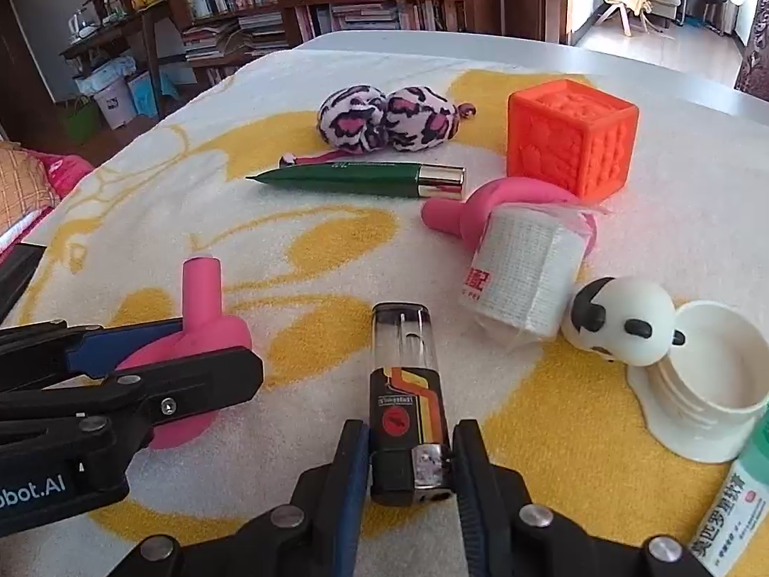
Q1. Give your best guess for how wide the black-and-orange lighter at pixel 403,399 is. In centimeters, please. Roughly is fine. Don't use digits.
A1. Two centimetres.

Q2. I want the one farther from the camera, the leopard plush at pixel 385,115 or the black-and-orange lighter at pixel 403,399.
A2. The leopard plush.

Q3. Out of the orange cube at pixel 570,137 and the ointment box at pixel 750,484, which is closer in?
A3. The ointment box.

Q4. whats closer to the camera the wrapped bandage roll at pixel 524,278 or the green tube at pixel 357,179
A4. The wrapped bandage roll.

